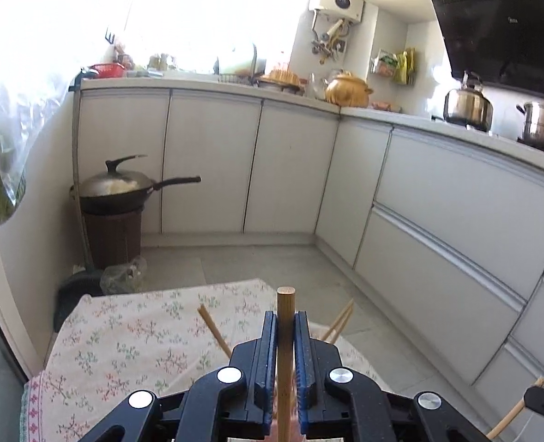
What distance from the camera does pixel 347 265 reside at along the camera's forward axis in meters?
1.323

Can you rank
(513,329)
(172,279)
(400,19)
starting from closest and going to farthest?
(513,329), (172,279), (400,19)

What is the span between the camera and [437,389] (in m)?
0.697

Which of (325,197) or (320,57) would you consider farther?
(320,57)

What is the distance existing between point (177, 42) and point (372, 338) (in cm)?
189.8

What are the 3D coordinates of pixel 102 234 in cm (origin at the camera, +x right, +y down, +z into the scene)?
(-62.1, 3.5, 91.1)

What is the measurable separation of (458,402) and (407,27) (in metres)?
2.127

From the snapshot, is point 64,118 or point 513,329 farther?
point 64,118

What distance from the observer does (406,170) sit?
0.946 metres

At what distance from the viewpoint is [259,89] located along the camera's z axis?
116.4 centimetres

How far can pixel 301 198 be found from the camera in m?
1.462

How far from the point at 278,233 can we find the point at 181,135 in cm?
71.3

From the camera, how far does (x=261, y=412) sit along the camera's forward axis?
0.216 feet

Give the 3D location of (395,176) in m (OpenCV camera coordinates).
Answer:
(0.462, -0.178, 1.003)

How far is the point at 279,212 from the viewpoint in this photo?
4.779 feet

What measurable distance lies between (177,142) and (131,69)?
0.777m

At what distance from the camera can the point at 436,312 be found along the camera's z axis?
31.13 inches

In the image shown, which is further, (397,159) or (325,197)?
(325,197)

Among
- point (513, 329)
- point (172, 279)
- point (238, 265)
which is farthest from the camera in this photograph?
point (238, 265)

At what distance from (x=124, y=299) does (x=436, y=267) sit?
0.896 meters

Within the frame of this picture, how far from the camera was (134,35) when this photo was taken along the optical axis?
4.391 ft

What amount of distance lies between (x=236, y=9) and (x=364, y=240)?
1.644 m

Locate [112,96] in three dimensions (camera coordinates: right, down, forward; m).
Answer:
(-0.659, -0.527, 0.964)
